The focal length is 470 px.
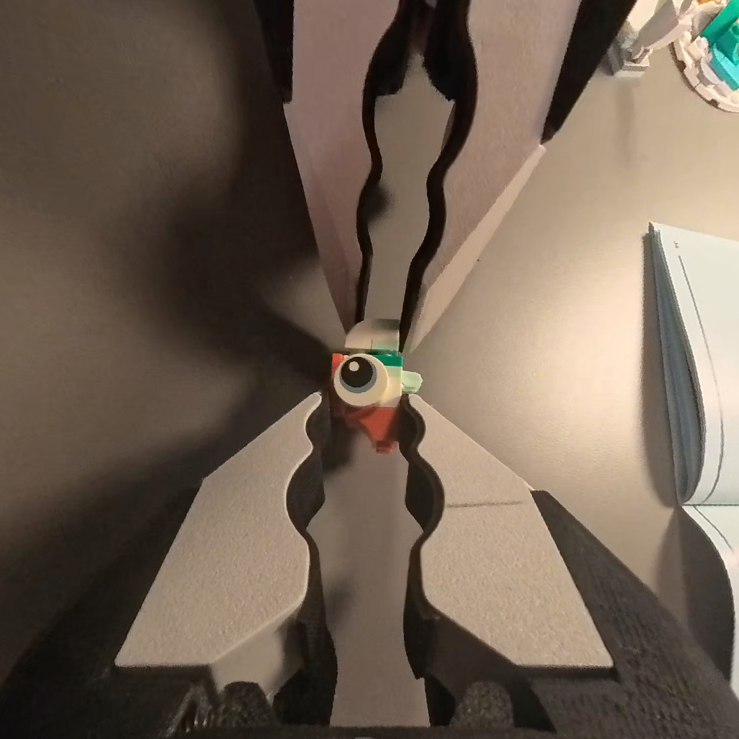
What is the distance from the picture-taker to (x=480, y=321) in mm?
184

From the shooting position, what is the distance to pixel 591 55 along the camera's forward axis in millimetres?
121

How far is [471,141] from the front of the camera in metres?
0.127

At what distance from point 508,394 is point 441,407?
0.029 meters

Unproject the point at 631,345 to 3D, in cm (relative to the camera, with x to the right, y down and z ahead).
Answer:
(11.1, -0.8, 20.4)

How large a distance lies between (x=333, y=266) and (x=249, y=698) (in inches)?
4.52

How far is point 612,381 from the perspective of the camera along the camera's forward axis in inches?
7.73

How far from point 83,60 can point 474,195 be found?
0.132 metres

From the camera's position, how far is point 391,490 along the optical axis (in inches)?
6.07

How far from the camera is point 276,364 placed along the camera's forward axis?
155mm

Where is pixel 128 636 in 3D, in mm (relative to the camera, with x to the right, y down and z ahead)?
(-34, 39, 62)

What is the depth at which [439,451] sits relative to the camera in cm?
10.5

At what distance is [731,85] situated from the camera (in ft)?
0.853

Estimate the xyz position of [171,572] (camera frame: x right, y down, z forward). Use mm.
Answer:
(-32, 34, 73)

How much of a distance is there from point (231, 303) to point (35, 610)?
0.102 m

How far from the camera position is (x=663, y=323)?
212 mm
